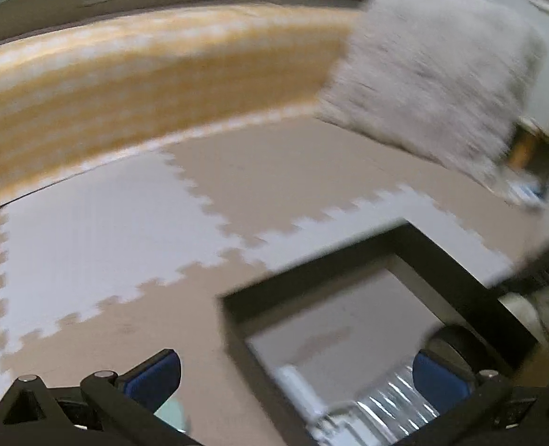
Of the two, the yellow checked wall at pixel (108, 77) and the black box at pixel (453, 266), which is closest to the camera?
black box
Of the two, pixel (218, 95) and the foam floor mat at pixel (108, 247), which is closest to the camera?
foam floor mat at pixel (108, 247)
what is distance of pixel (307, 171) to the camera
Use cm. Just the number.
51.8
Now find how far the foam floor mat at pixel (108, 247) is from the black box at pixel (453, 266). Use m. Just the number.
0.361
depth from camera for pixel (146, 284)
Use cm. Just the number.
33.4
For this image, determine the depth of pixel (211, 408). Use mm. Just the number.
237
